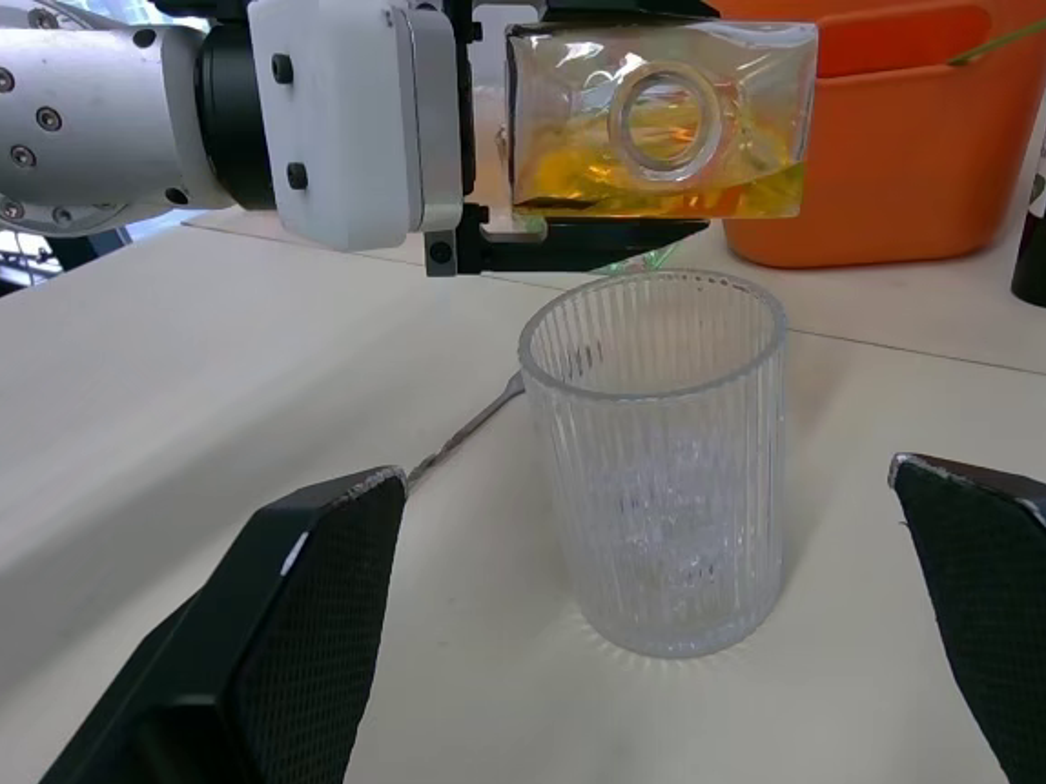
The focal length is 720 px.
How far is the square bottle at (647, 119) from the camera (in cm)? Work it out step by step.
Actual size ≈ 7.5 cm
Endpoints: (507, 119), (808, 119)
Size in the image = 808 - 507 = 301 px
Depth = focal length * actual size / size in the image = 720 * 7.5 / 301 = 17.9 cm
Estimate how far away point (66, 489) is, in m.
0.317
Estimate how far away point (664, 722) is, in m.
0.192
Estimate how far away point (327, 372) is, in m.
0.373
